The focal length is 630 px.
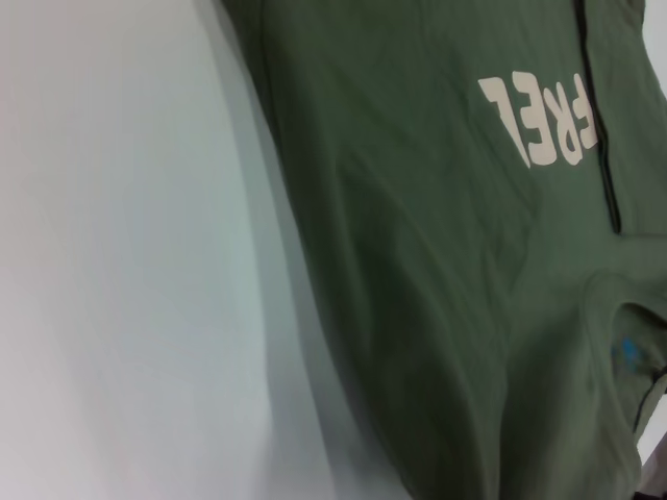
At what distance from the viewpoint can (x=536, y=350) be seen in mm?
312

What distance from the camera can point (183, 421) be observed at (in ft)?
0.563

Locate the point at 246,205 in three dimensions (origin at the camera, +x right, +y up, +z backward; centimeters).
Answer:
(-2.5, 1.6, -20.1)

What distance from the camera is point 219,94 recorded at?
0.662 feet

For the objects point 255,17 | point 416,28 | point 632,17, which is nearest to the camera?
point 255,17

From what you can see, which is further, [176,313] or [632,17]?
[632,17]

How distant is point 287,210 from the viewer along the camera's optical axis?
0.214 metres

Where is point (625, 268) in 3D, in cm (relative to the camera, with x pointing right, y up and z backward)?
(19.9, -0.9, -42.6)

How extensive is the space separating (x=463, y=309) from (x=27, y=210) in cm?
17.5

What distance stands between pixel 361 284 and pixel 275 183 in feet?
0.153

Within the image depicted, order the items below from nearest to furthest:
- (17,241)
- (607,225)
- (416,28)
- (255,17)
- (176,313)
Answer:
(17,241), (176,313), (255,17), (416,28), (607,225)

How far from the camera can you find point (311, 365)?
209mm

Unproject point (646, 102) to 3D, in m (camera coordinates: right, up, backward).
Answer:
(0.257, 0.123, -0.516)

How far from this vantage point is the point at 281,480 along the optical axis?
0.192 meters

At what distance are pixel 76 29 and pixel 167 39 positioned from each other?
0.029 metres

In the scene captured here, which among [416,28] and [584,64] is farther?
[584,64]

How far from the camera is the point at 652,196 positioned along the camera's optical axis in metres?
0.489

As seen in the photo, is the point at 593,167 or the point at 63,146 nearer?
the point at 63,146

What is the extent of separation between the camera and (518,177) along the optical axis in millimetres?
334

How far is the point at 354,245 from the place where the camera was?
0.226 meters

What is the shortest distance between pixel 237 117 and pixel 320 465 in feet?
0.377

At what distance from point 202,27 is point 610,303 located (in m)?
0.293

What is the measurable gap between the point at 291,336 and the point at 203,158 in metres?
0.063
